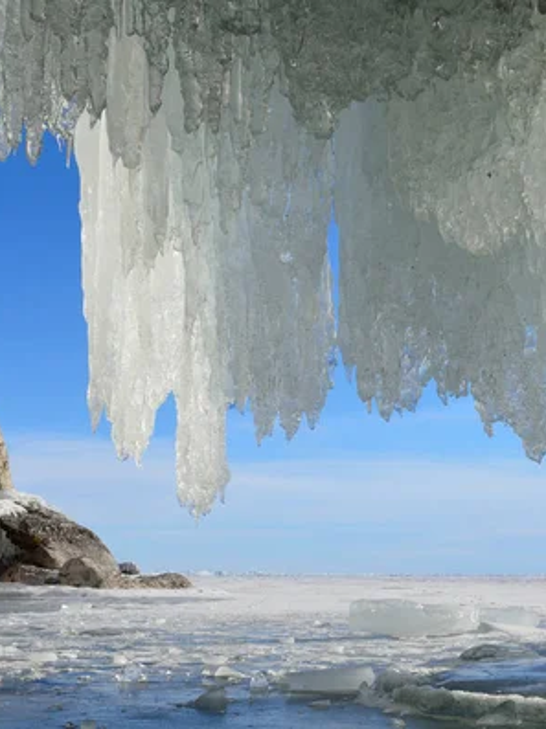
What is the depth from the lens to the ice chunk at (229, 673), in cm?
431.6
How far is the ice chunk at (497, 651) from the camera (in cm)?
518.2
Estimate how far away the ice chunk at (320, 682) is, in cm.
390.4
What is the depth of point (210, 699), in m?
3.424
